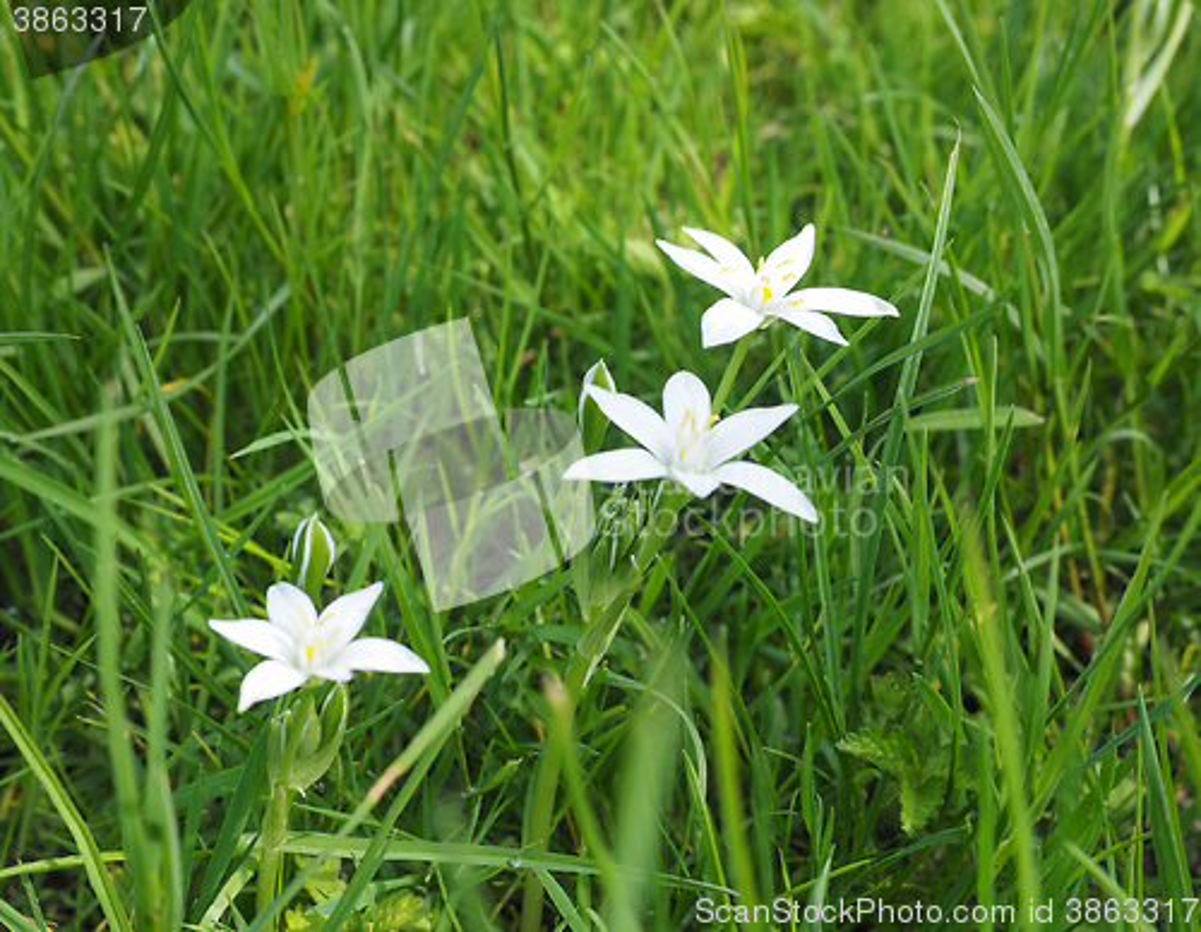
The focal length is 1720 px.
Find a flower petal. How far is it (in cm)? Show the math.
Location: (767, 488)
Edge pixels: (719, 467), (815, 512)
Span in the image = sqrt((815 - 719)^2 + (512 - 467)^2) = 106 px
Actual span: about 1.5 cm
Depth = focal length * actual span / span in the image = 1720 * 1.5 / 106 = 24.3 cm
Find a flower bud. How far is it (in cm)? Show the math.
Location: (611, 553)
Edge pixels: (584, 618), (632, 493)
Span in the image = sqrt((632 - 584)^2 + (618 - 493)^2) = 134 px
Actual span: about 2.1 cm
Depth = focal length * actual span / span in the image = 1720 * 2.1 / 134 = 27.0 cm
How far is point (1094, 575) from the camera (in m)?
0.363
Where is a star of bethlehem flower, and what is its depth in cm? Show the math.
Location: (692, 445)
Edge pixels: (589, 395), (813, 505)
Span in the image = sqrt((813 - 589)^2 + (505 - 395)^2) = 250 px
Actual span: about 3.8 cm
Depth = focal length * actual span / span in the image = 1720 * 3.8 / 250 = 26.1 cm
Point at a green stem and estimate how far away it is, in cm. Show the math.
Location: (272, 849)
Edge pixels: (272, 928), (282, 784)
Span in the image = sqrt((282 - 272)^2 + (928 - 784)^2) = 144 px
Actual span: about 2.2 cm
Depth = focal length * actual span / span in the image = 1720 * 2.2 / 144 = 26.3 cm
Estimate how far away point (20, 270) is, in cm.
37.3
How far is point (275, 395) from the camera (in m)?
0.371
